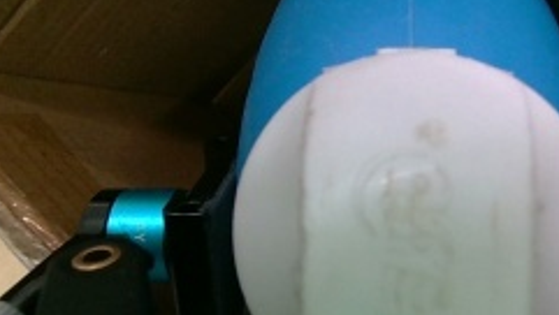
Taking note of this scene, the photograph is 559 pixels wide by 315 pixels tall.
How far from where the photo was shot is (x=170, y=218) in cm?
8.1

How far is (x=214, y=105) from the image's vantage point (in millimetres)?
254

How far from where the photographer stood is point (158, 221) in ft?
0.275

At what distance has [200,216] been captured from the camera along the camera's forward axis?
0.081 m

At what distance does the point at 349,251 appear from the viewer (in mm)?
59

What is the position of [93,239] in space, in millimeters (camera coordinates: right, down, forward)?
(-27, 12, 80)

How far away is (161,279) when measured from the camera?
0.085 m

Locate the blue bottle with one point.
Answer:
[416, 3]

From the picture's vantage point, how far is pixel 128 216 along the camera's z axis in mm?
85

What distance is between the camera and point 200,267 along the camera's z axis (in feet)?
0.272
